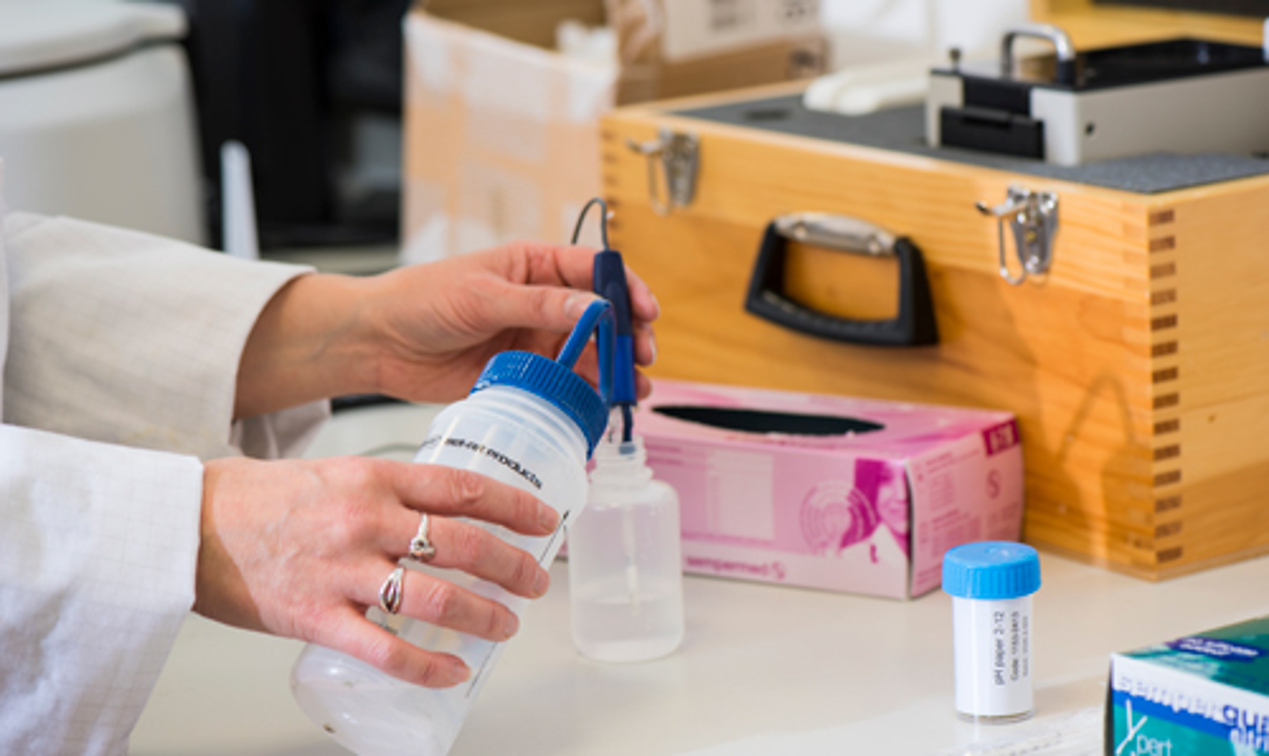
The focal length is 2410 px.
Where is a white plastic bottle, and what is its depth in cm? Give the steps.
Location: (625, 561)
Endpoints: (625, 442), (628, 660)
Size in pixels = sqrt((628 - 625)^2 + (660 - 442)^2) = 218 px
True size ≈ 10.9 cm
Depth = focal length * true size / size in pixels = 2410 * 10.9 / 218 = 120.5 cm
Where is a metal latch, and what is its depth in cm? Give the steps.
Location: (1026, 232)
Endpoints: (1024, 189), (1026, 277)
Size in pixels = sqrt((1026 - 1024)^2 + (277 - 189)^2) = 88 px
True size ≈ 4.7 cm
Depth = focal length * true size / size in pixels = 2410 * 4.7 / 88 = 128.7 cm
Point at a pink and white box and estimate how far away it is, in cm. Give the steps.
Location: (833, 483)
Endpoints: (650, 462), (1021, 503)
Size in pixels = sqrt((1021 - 650)^2 + (503 - 462)^2) = 373 px
True size ≈ 19.6 cm
Depth = focal length * true size / size in pixels = 2410 * 19.6 / 373 = 126.6 cm
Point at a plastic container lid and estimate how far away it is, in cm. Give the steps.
Location: (549, 389)
Endpoints: (493, 358), (607, 422)
Size in pixels = sqrt((607 - 493)^2 + (422 - 358)^2) = 131 px
True size ≈ 5.6 cm
Depth = focal length * true size / size in pixels = 2410 * 5.6 / 131 = 103.0 cm
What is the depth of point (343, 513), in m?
1.015
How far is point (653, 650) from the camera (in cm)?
119.3
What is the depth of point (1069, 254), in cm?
125.6
